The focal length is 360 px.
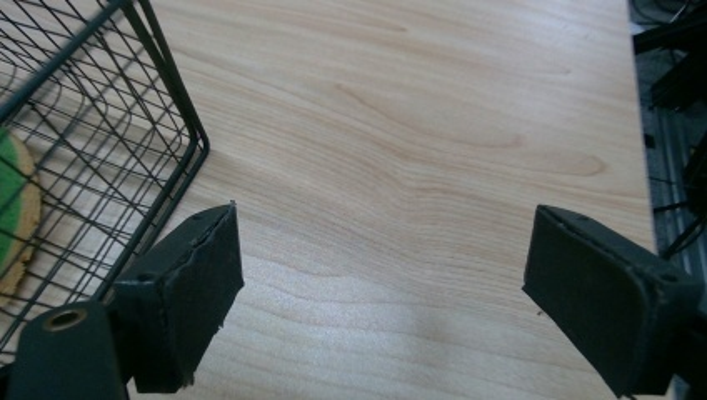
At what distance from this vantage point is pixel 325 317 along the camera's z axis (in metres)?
0.13

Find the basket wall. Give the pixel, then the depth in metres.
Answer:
(102,150), 0.160 metres

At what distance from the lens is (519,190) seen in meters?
0.17

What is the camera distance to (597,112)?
0.19 m

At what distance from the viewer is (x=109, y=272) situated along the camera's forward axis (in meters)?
0.13

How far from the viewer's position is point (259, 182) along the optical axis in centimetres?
15.8

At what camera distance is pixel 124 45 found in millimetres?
191

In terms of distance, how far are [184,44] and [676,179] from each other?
3.866 ft

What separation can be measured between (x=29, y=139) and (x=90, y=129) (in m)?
0.03

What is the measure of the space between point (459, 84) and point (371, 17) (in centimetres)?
6.9

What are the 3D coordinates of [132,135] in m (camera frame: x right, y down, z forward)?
(-0.100, -0.030, 0.164)

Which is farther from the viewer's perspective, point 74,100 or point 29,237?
point 74,100

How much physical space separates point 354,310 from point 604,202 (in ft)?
0.42

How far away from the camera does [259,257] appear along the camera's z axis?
0.468 feet

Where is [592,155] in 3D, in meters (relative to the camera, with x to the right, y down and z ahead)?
(0.120, -0.023, 0.179)

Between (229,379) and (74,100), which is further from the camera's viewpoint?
(74,100)

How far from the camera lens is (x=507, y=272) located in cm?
14.7

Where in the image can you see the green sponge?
[15,207]

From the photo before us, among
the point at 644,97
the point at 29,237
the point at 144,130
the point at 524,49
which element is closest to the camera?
the point at 29,237
